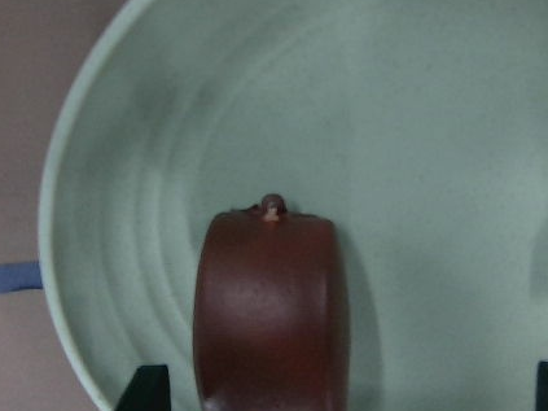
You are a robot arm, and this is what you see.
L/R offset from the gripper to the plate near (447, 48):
Right 0.02 meters
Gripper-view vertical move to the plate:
Up
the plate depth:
0.14 meters
